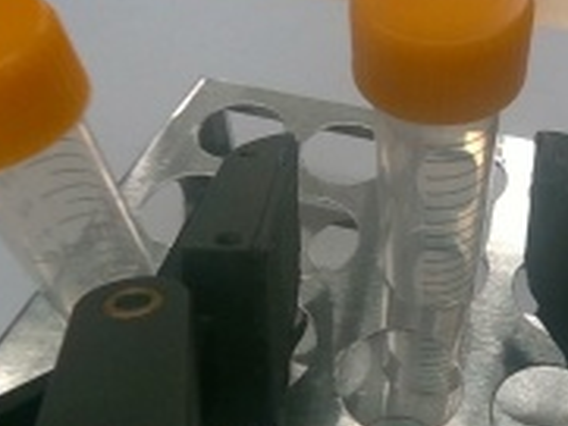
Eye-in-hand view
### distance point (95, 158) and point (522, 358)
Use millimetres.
64 mm

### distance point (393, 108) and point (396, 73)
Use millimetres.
5 mm

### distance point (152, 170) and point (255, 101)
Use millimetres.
30 mm

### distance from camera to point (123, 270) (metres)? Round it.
0.09 m

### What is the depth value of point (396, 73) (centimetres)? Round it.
7 cm

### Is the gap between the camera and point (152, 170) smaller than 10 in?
Yes

